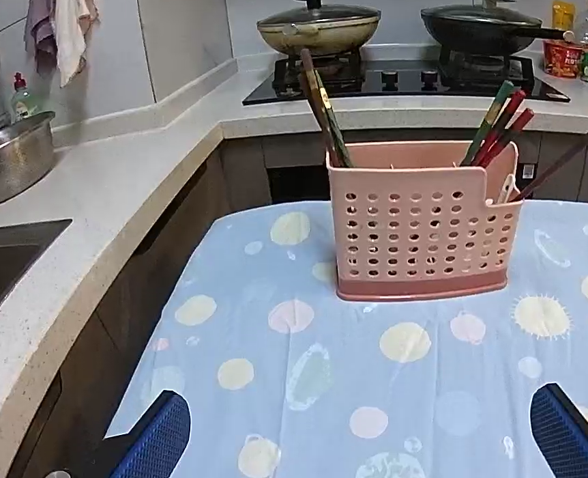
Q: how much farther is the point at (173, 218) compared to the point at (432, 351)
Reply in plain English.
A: The point at (173, 218) sits 0.297 meters further back.
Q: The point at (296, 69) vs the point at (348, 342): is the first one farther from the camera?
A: Yes.
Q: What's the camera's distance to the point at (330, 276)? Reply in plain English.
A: Somewhere near 0.459 meters.
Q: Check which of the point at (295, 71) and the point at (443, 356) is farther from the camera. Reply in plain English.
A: I think the point at (295, 71).
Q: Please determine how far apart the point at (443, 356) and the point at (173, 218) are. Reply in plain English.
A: Around 0.464 meters, point to point.
